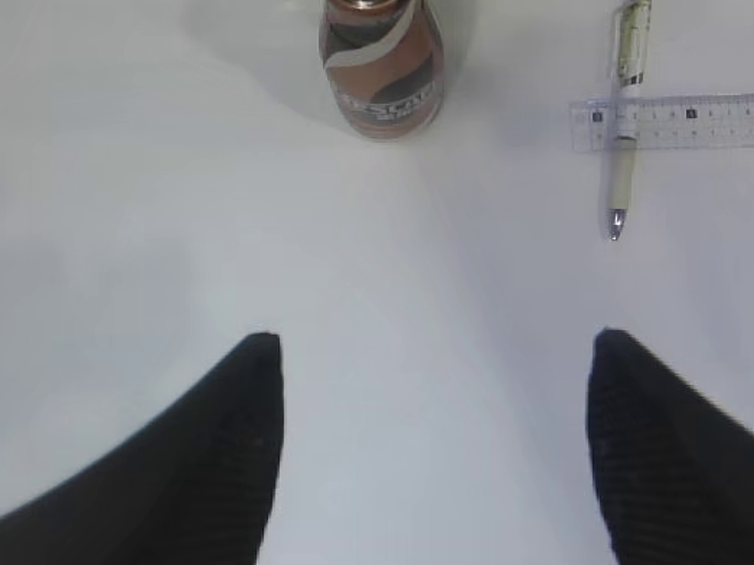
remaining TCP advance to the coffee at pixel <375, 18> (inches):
6.5
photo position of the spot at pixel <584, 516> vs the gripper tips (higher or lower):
lower
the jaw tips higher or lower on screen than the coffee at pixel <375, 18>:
lower
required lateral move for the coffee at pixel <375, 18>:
left
